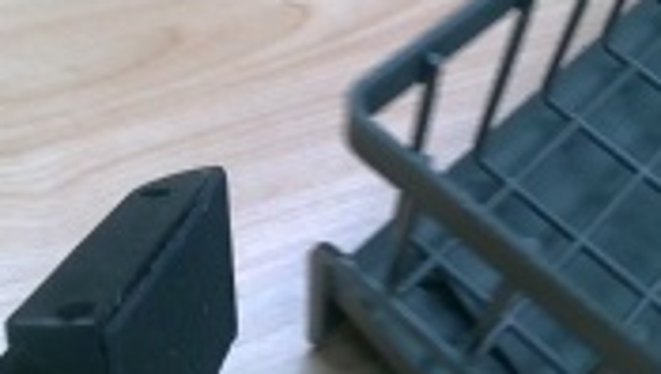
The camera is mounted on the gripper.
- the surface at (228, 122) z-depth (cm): 24.8
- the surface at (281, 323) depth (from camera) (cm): 21.7
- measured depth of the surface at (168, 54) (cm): 26.0
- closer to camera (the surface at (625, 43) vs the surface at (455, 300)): surface at (455, 300)
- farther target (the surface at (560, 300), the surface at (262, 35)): surface at (262, 35)
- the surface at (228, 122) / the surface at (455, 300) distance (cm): 9.8
